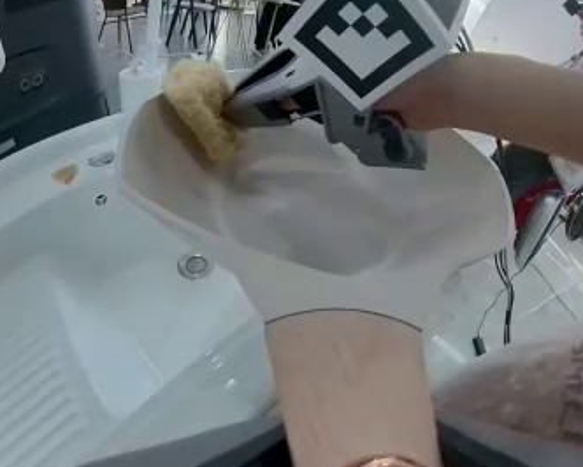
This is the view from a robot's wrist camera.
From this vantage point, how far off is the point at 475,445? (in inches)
About 2.0 in from the camera.
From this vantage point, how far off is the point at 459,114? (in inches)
About 5.7 in from the camera.
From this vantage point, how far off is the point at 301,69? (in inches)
About 6.7 in from the camera.
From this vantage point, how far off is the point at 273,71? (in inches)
About 8.9 in from the camera.
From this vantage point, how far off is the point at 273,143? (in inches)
About 11.2 in from the camera.
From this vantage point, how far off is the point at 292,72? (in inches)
About 6.9 in from the camera.
